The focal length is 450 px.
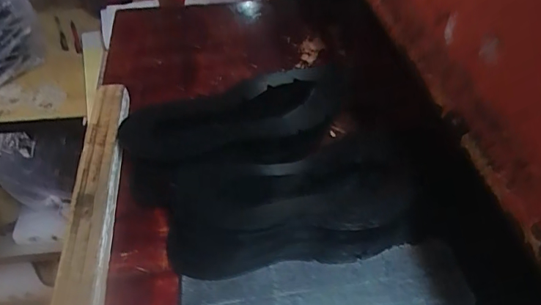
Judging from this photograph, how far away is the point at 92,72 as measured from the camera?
89.6cm

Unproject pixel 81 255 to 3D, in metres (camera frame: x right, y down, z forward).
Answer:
(-0.160, 0.087, 0.378)

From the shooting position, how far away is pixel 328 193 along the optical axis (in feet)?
1.311

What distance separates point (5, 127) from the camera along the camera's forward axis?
859mm

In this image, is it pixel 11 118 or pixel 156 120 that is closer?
pixel 156 120

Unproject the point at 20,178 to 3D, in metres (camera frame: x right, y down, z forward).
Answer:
(-0.576, 0.060, 1.030)

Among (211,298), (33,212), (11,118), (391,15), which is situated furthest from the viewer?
(33,212)

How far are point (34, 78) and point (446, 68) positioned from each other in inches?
32.83

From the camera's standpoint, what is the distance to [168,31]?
58.9cm

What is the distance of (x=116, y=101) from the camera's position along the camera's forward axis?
0.511 metres

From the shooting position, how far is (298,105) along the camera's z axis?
1.559 ft

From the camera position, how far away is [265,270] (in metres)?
0.384

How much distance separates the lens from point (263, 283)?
0.376 m

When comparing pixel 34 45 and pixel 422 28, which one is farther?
pixel 34 45

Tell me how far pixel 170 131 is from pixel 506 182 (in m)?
0.318

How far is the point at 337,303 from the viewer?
0.368m

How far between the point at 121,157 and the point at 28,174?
26.71 inches

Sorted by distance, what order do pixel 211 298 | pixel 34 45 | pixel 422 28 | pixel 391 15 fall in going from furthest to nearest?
pixel 34 45, pixel 391 15, pixel 422 28, pixel 211 298

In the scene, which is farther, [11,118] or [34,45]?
[34,45]

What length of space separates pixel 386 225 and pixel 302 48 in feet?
0.938

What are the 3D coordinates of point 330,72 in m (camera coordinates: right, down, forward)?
(0.073, -0.096, 0.541)

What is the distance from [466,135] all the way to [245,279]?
213mm

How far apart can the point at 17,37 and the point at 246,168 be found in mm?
691
